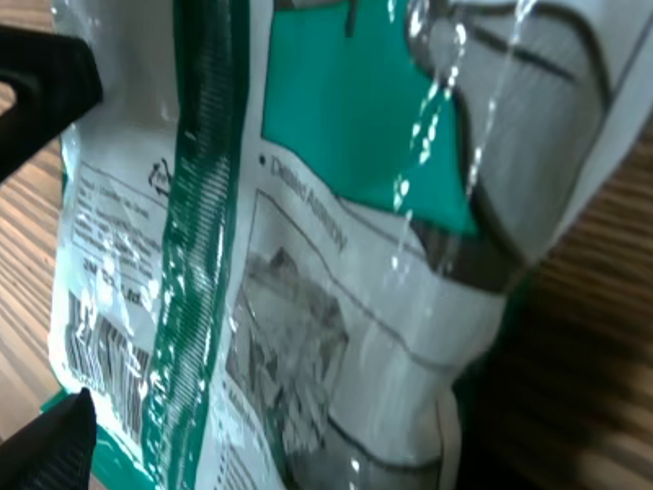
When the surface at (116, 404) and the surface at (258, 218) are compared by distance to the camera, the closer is the surface at (258, 218).
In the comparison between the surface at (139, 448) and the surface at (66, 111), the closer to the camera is the surface at (66, 111).
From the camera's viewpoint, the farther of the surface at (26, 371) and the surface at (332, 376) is the surface at (26, 371).
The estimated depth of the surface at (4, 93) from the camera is 0.16 m.
